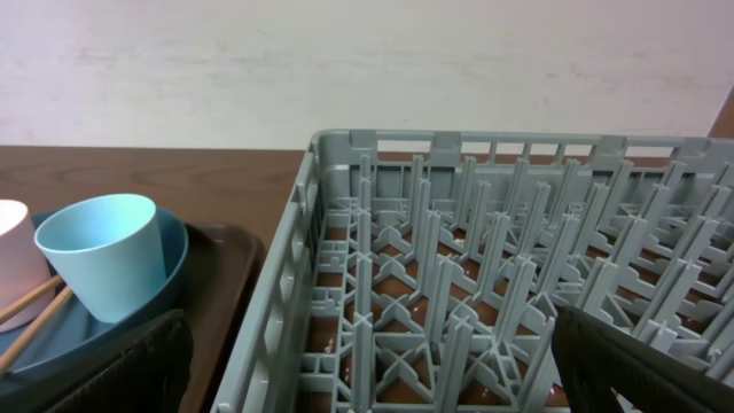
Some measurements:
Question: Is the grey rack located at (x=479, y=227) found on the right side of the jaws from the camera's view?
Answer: Yes

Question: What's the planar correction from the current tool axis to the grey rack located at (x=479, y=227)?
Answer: Right by 11.1 centimetres / down by 9.9 centimetres

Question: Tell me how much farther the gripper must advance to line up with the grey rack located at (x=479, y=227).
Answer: 24.7 centimetres

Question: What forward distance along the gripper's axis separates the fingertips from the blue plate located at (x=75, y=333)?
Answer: 14.5 centimetres

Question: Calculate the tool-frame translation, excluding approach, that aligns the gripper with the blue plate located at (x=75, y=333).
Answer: Left by 22.5 centimetres / down by 13.9 centimetres

